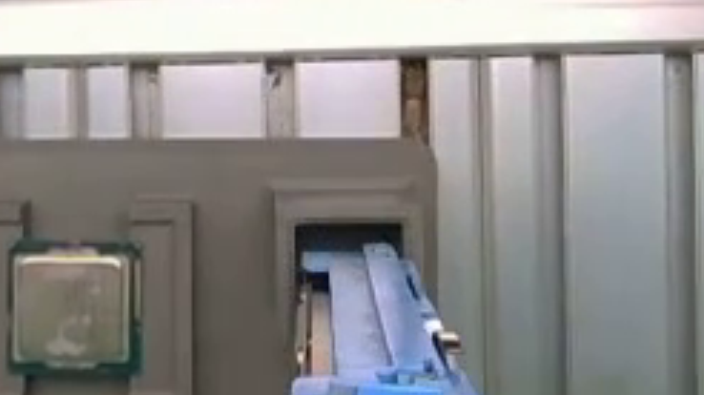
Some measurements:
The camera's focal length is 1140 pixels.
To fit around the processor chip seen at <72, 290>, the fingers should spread 3.4 cm.
